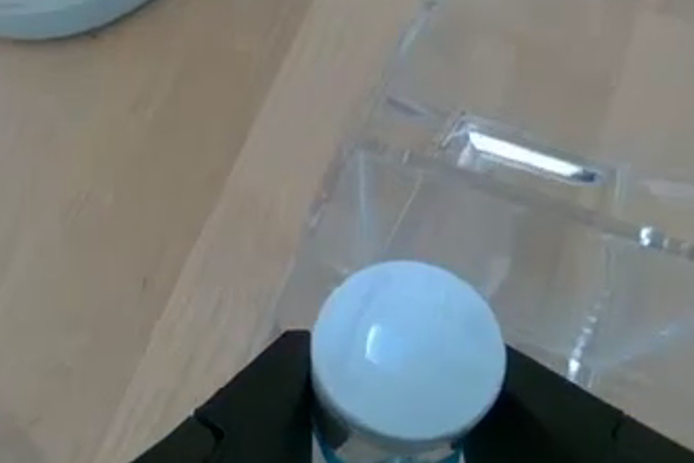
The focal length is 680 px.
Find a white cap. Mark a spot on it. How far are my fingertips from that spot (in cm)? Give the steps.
Where the fingertips would meet: pixel (382, 354), depth ≈ 11.0 cm
White cap: pixel (409, 344), depth ≈ 7.6 cm
Ahead = object depth − fingertip depth = 7.6 − 11.0 = -3.4 cm
Right of the fingertips ≈ 0.0 cm
Down from the fingertips ≈ -0.7 cm
Total distance = √(ahead² + right² + down²) = √((-3.4)² + 0.0² + (-0.7)²) = 3.5 cm
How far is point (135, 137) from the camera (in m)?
0.199
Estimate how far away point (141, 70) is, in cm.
20.7
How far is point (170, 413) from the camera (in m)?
0.172
